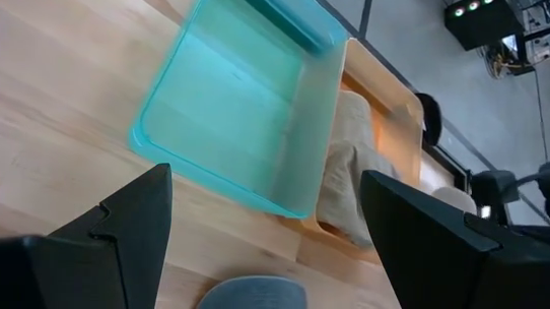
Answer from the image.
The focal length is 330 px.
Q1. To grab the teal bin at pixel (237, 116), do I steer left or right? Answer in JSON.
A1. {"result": "left"}

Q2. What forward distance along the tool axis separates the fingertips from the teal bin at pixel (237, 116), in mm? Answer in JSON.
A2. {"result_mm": 263}

